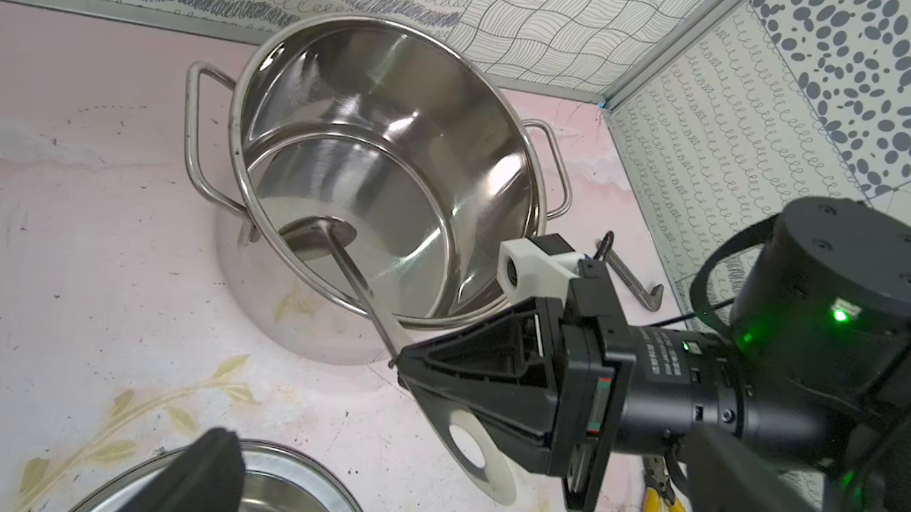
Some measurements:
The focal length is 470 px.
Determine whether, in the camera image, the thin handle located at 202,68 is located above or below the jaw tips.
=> above
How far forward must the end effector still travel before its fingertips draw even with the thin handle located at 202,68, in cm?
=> 25 cm
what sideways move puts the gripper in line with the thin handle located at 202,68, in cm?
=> 17 cm to the left
